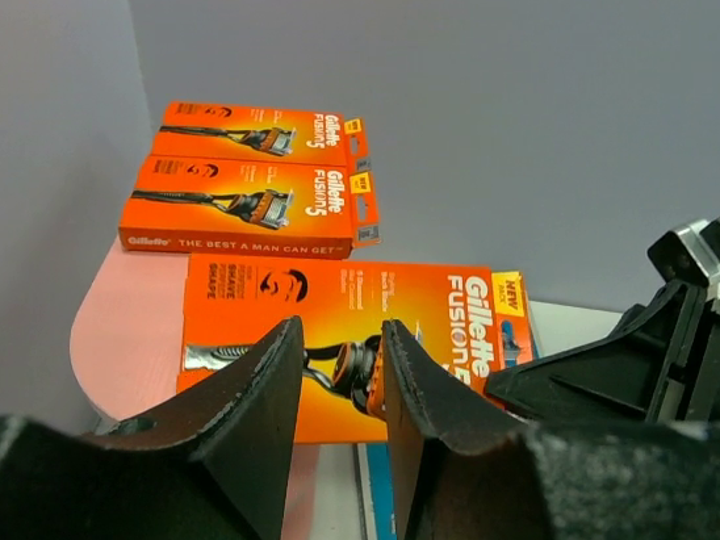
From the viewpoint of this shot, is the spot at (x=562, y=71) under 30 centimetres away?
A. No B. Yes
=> A
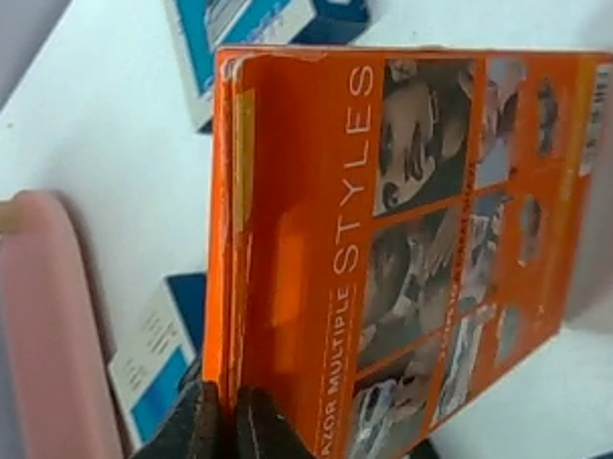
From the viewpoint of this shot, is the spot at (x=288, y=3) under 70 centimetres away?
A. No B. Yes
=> B
